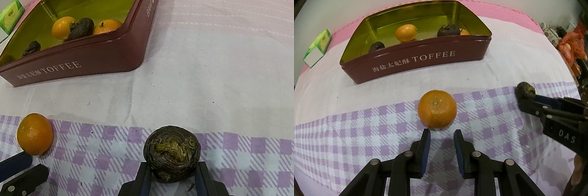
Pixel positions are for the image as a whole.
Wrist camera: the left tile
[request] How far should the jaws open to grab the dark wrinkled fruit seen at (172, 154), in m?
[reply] Somewhere near 0.036 meters.
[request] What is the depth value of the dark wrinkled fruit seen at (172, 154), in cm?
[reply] It's roughly 11.0 centimeters from the lens.
